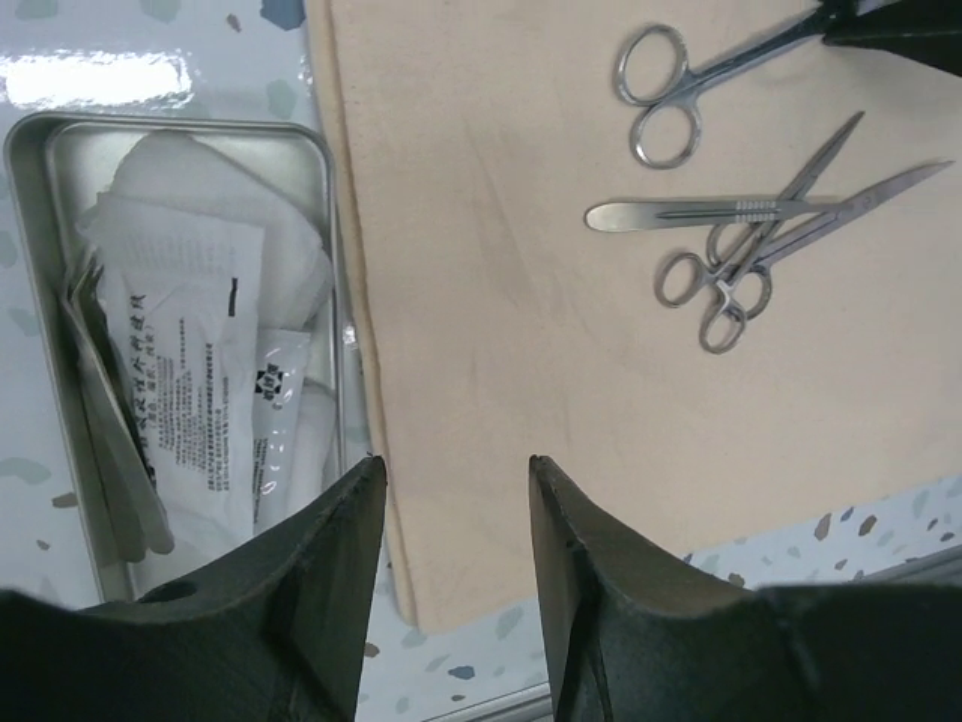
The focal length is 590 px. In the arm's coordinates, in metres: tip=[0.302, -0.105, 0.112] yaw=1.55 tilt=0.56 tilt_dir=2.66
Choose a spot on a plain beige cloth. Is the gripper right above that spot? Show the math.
Plain beige cloth: at (519, 339)
Going straight down, the gripper lands at: (401, 348)
Offset right in the image ≈ 0.050 m
Offset up in the image ≈ 0.000 m
Image right, in the arm's axes = (cos(yaw), sin(yaw)) = (cos(1.55), sin(1.55)) = (0.021, 1.000)
Image up, in the arm's axes = (-sin(yaw), cos(yaw)) = (-1.000, 0.021)
Move = offset right × image right + offset up × image up = 0.050 × (0.021, 1.000) + 0.000 × (-1.000, 0.021) = (0.001, 0.050) m
Target = tip + move = (0.302, -0.105) + (0.001, 0.050) = (0.303, -0.055) m
Length of the move = √(0.001² + 0.050²) = 0.050 m
Lined up (within 0.02 m)? 0.050 ≥ 0.02, so no
